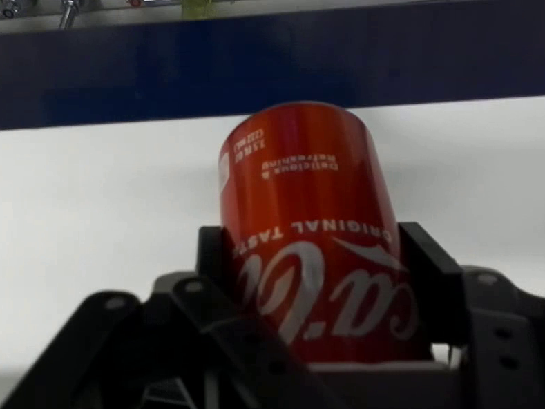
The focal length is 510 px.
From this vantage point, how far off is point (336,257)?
137 mm
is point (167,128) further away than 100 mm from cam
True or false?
true
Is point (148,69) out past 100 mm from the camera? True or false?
true
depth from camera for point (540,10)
243 mm
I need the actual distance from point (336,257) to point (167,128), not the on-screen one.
98 mm
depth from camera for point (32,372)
90 mm
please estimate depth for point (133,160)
211 mm
